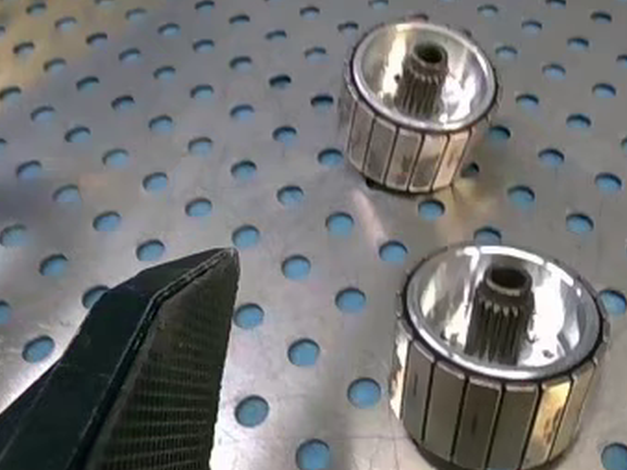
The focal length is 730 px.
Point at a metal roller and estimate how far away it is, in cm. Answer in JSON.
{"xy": [504, 332], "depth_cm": 11.7}
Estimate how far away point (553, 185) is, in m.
0.171
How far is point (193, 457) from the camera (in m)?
0.080
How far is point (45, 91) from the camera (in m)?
0.197
